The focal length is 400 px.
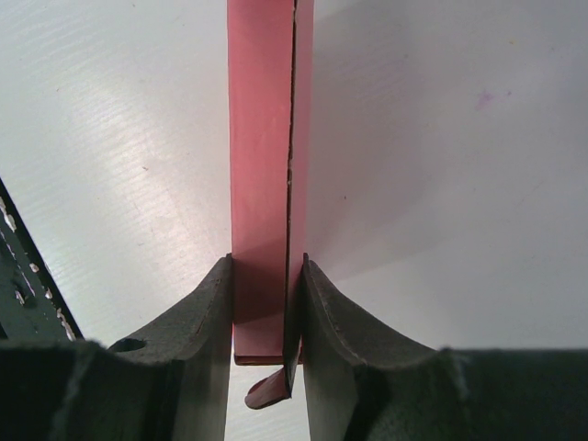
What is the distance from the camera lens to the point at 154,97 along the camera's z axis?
0.209 metres

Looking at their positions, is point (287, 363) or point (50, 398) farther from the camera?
point (287, 363)

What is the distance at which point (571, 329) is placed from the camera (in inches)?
8.52

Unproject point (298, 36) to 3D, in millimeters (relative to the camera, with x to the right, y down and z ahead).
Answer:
(1, -57, 122)

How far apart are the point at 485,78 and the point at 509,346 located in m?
0.142

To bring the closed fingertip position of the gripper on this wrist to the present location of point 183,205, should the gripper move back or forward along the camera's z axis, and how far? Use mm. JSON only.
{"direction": "forward", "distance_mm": 67}

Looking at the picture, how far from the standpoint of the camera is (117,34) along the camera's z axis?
8.07 inches

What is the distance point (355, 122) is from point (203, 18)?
0.312ft

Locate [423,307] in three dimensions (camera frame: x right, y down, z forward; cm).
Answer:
(7.0, 4.7, 21.9)

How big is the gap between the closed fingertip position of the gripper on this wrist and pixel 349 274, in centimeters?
8.0

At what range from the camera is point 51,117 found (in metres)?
0.213

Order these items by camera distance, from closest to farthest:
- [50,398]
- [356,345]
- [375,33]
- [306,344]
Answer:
[50,398] < [356,345] < [306,344] < [375,33]

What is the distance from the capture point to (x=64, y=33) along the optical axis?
0.206 meters

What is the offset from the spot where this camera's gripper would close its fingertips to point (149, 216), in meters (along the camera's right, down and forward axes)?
(-0.072, -0.019, 0.069)

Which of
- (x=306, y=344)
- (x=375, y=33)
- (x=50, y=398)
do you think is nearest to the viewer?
(x=50, y=398)

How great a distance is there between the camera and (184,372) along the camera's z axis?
5.3 centimetres

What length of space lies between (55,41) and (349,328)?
0.222 m

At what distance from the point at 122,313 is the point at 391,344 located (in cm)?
19.6

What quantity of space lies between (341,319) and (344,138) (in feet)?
0.444

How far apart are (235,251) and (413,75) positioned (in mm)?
133

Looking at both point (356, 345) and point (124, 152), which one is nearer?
point (356, 345)

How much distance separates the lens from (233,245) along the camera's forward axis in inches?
5.35

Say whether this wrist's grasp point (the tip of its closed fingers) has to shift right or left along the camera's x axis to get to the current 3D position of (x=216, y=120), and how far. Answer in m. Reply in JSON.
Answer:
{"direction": "left", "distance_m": 0.032}

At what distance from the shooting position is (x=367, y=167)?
0.687 feet

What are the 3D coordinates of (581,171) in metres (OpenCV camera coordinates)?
(0.144, -0.025, 0.205)

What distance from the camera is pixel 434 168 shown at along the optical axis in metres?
0.208

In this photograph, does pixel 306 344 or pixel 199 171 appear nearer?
pixel 306 344
